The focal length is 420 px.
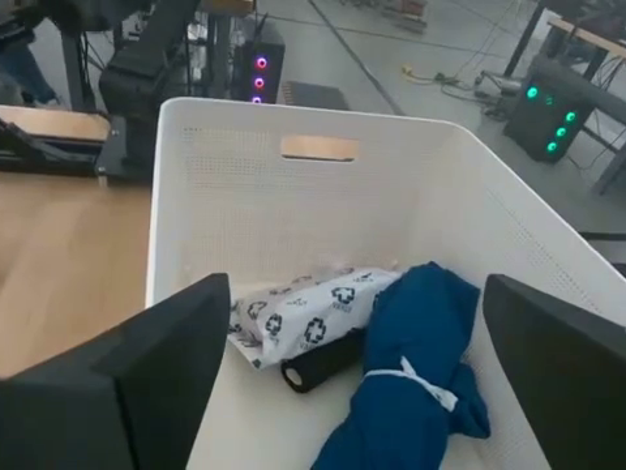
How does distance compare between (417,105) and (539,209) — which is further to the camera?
(417,105)

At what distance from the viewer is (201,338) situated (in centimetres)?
9.2

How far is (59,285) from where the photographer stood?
1.467ft

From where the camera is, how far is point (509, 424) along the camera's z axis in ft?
1.162

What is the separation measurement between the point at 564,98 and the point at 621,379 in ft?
11.901

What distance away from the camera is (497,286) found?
10.3cm

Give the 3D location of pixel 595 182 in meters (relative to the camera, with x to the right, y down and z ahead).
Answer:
(2.089, -0.390, 3.075)

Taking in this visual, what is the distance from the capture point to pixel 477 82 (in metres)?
3.868

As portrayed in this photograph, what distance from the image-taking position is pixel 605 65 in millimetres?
3204

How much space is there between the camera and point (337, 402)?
40.5 centimetres

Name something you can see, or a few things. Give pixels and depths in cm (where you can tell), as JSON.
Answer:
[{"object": "bin", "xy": [291, 196], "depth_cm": 42.3}, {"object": "small black cylinder", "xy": [324, 370], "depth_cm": 39.8}, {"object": "white band", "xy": [408, 372]}]

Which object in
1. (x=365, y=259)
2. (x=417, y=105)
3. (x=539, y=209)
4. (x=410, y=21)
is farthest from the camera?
(x=410, y=21)

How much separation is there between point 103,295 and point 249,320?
0.175m

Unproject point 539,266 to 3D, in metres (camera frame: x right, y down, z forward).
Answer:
(0.181, 0.026, 0.333)

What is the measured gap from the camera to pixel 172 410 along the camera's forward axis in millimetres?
80

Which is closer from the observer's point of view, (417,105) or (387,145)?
(387,145)

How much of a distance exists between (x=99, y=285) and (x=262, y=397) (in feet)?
0.717
